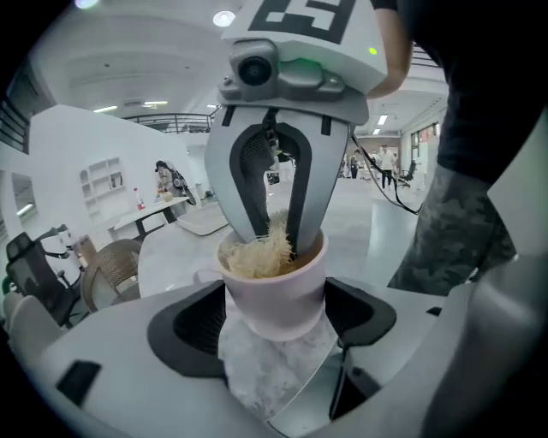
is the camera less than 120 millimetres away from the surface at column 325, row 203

yes

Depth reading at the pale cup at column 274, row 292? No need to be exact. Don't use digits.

fifty-six millimetres

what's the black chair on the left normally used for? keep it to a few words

sitting on

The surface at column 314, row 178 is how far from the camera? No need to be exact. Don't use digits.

eighty-seven millimetres

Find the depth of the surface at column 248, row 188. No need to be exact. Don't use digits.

ninety-six millimetres

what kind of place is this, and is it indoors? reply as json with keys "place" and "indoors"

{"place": "large open room with tables and chairs", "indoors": true}

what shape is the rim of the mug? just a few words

round, like a circle

